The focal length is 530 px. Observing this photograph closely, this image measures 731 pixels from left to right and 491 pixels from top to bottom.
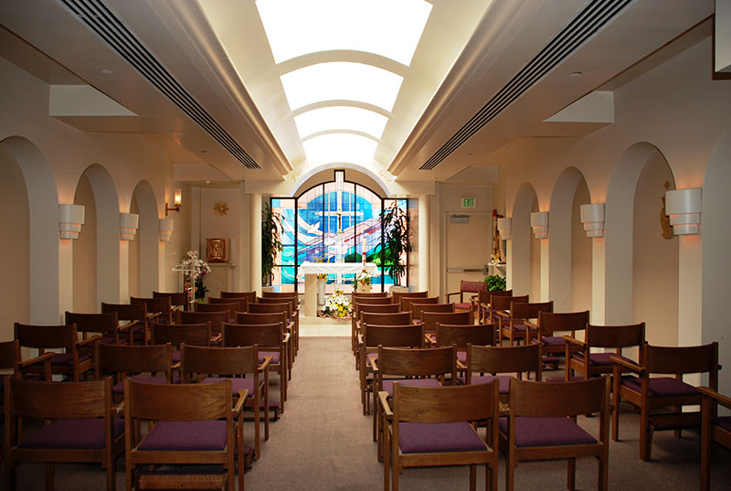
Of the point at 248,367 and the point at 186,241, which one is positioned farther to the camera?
the point at 186,241

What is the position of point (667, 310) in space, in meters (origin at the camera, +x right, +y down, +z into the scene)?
(3.51, 0.75, 6.18)

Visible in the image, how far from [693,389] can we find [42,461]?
4.11 m

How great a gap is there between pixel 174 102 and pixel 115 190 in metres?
2.97

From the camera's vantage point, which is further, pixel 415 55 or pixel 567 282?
pixel 567 282

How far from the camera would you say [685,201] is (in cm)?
441

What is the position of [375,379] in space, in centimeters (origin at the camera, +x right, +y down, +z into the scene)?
(7, 98, 387)

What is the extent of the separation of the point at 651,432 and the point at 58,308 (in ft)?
18.6

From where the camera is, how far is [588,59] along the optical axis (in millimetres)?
3785

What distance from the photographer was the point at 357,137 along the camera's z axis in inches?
433

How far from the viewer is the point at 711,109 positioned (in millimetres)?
4289

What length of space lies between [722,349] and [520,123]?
2865 mm

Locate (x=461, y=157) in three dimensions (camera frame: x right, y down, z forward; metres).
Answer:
(1.49, -1.36, 8.24)

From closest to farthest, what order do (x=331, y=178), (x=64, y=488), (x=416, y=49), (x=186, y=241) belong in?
(x=64, y=488)
(x=416, y=49)
(x=186, y=241)
(x=331, y=178)

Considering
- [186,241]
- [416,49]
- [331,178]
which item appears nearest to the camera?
[416,49]

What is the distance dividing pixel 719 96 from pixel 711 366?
2.14m

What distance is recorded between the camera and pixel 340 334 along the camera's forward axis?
8.82 meters

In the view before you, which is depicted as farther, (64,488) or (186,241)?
(186,241)

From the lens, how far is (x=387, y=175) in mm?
11203

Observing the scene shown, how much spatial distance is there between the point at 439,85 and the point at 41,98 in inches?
156

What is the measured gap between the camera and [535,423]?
9.77 feet

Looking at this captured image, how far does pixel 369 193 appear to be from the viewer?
1405 centimetres

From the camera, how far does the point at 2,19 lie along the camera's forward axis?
3.10m
